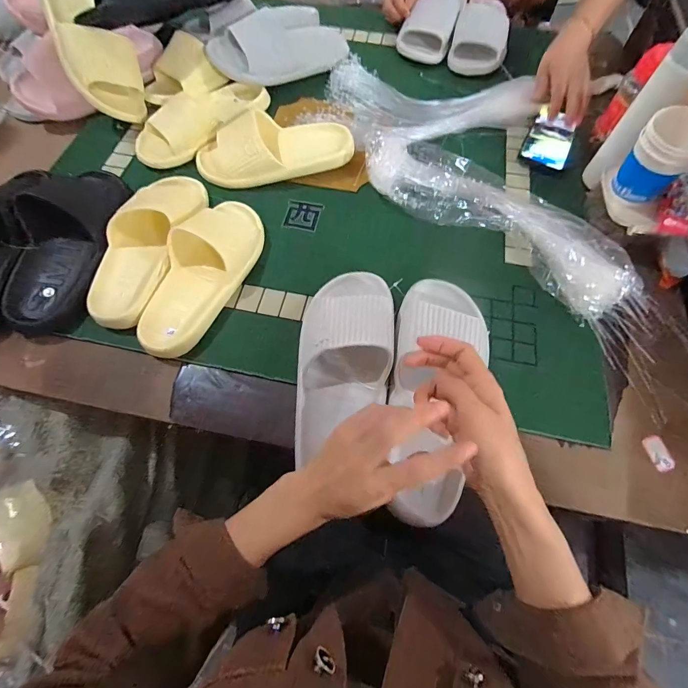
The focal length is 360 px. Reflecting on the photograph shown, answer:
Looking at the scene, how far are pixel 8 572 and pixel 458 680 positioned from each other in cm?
53.9

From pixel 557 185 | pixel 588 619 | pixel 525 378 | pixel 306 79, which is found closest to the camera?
pixel 588 619

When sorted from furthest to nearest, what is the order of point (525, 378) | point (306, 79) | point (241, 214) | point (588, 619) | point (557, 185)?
point (306, 79) → point (557, 185) → point (241, 214) → point (525, 378) → point (588, 619)

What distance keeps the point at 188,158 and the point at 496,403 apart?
60.7 centimetres

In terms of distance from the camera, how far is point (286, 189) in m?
0.57

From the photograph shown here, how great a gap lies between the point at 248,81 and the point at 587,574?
55.69 inches

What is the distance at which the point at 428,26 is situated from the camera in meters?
0.69

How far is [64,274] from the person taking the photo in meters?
0.49

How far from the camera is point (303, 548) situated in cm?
44.3

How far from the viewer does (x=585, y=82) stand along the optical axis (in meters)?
0.58

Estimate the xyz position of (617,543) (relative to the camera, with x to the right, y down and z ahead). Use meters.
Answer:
(0.738, 0.536, 0.984)

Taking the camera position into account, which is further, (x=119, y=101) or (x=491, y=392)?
(x=119, y=101)

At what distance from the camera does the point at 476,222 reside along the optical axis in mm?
514

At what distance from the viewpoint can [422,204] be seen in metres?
0.52

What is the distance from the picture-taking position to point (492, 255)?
1.674 feet

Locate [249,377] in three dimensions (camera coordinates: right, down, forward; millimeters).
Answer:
(-117, 40, 451)

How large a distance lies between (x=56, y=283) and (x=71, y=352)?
0.10 metres

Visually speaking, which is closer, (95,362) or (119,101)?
(95,362)

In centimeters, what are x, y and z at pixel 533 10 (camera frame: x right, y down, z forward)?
(46.3, -81.5, 81.0)

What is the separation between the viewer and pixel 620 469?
40.0cm

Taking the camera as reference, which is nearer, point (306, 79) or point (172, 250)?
point (172, 250)

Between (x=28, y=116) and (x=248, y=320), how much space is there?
67.2 centimetres

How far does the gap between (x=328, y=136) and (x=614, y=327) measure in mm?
493
